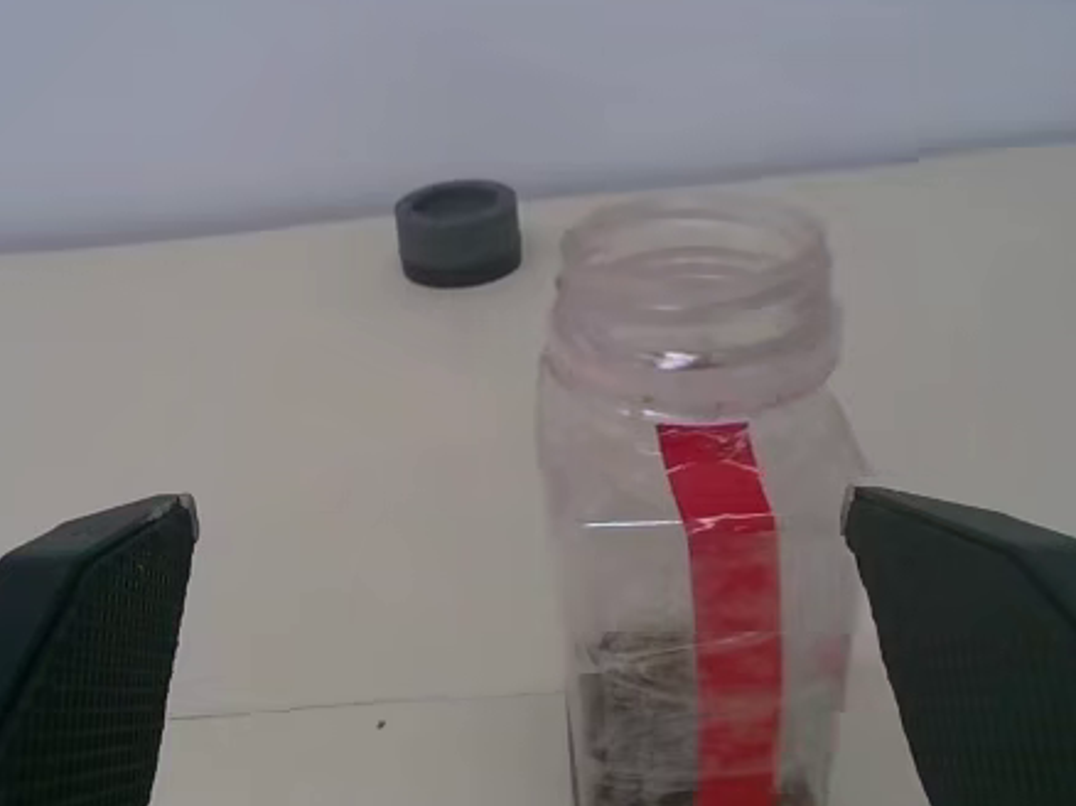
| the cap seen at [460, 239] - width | 6 centimeters |
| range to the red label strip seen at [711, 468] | 16 centimeters |
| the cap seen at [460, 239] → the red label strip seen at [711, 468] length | 36 centimeters |
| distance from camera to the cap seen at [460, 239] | 50 centimeters |
